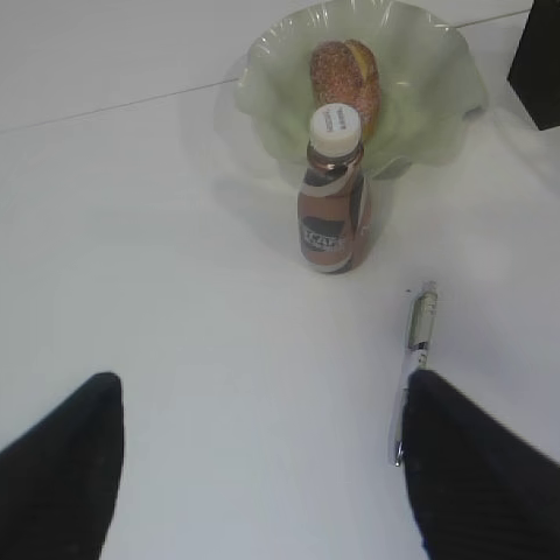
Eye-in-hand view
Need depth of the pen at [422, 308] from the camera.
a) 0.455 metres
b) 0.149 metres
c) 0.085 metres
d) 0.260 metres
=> a) 0.455 metres
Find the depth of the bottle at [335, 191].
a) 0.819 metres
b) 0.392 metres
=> b) 0.392 metres
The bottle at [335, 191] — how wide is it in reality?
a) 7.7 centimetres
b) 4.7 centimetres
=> b) 4.7 centimetres
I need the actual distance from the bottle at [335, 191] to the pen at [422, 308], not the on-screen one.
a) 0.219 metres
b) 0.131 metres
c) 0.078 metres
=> b) 0.131 metres
